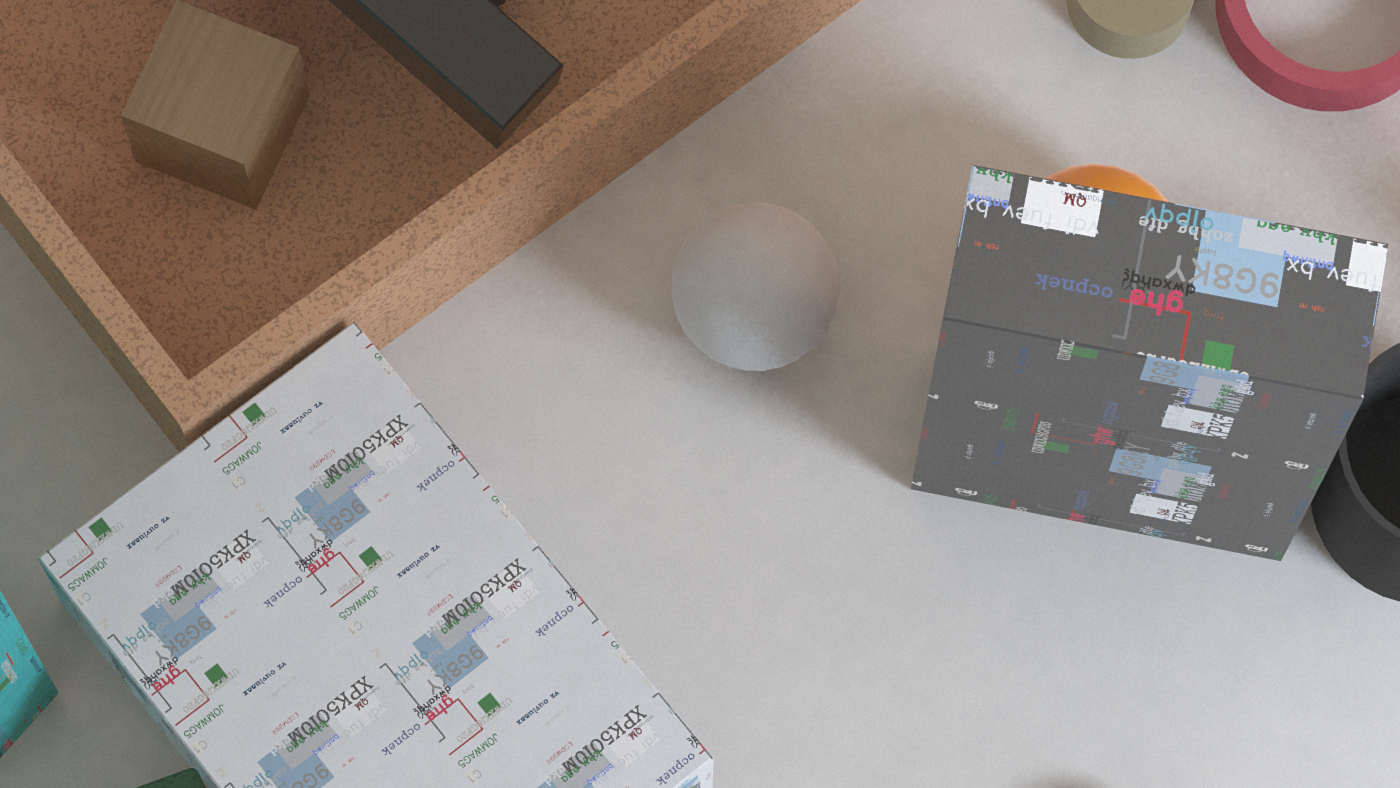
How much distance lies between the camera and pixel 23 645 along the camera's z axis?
1645mm

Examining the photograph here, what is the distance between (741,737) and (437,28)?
11.93 inches

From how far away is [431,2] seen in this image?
5.683 feet

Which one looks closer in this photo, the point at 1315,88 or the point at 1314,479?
the point at 1314,479

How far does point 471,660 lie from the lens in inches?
65.53

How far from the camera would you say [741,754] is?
172.3 cm

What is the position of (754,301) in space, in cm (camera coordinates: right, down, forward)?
(2.1, -3.6, 171.2)

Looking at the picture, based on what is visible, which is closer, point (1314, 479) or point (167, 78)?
point (1314, 479)

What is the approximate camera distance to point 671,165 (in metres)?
1.795

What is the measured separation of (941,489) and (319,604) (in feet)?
0.837

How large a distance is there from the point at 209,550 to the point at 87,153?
0.673 ft

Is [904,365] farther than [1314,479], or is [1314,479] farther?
[904,365]

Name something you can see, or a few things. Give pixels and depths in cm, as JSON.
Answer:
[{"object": "box", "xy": [1145, 363], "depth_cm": 154.9}]

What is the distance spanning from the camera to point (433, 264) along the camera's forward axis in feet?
5.666

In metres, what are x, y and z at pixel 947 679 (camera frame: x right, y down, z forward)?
(0.097, 0.112, 1.732)

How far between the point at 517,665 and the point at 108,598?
0.158m

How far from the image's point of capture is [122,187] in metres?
1.788

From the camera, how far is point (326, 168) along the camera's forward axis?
1.791 meters
